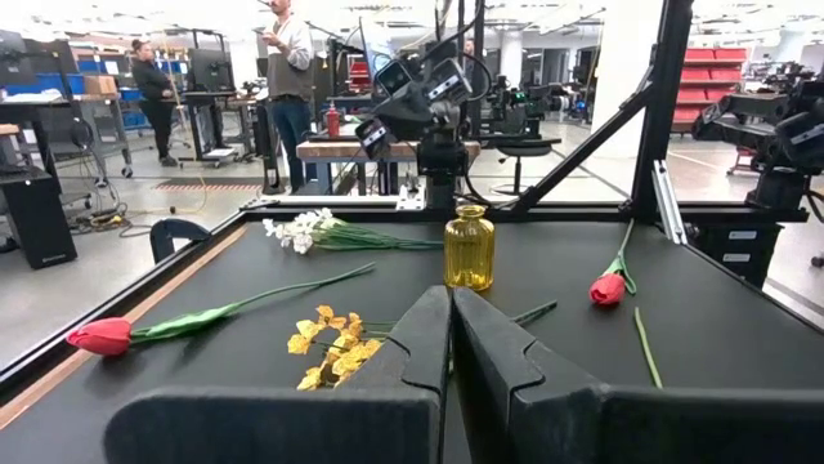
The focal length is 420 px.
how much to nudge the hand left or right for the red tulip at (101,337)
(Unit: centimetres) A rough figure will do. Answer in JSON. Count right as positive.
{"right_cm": -31}
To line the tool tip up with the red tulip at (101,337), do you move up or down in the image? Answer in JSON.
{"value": "down"}
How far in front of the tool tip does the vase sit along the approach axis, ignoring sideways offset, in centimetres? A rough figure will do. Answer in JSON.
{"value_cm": 38}
